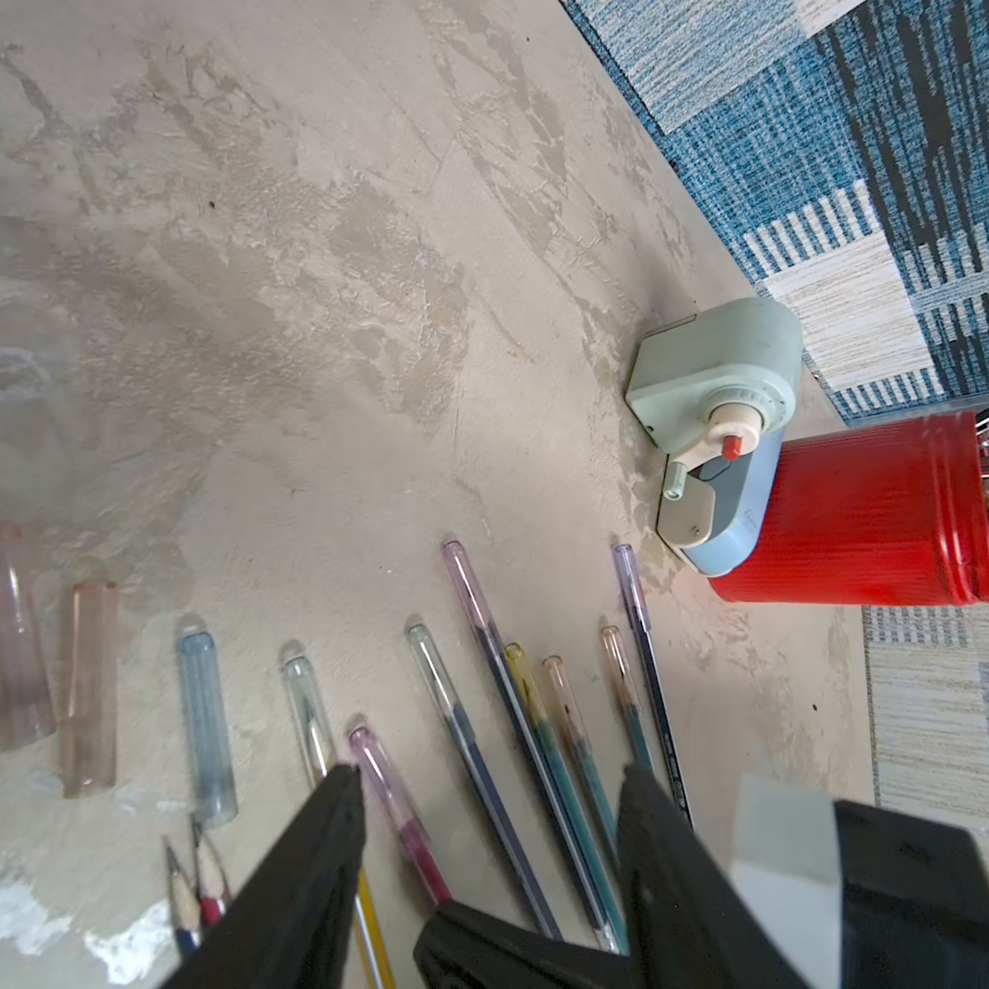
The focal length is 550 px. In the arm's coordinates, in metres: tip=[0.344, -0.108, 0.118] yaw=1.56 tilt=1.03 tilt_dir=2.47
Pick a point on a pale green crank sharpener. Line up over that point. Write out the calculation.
Pale green crank sharpener: pixel (711, 393)
Where the gripper would land: (497, 793)
Gap right in the picture ≈ 0.202 m
Gap up in the picture ≈ 0.145 m
Picture right, in the arm's axes = (cos(yaw), sin(yaw)) = (cos(1.56), sin(1.56)) = (0.011, 1.000)
Picture up, in the arm's axes = (-sin(yaw), cos(yaw)) = (-1.000, 0.011)
Move = gap right · picture right + gap up · picture up = 0.202 · (0.011, 1.000) + 0.145 · (-1.000, 0.011) = (-0.143, 0.204) m
Target = tip + move = (0.344, -0.108) + (-0.143, 0.204) = (0.201, 0.096) m
Distance to move = √((-0.143)² + 0.204²) = 0.249 m
Lined up to begin with (within 0.02 m)? 0.249 ≥ 0.02, so no
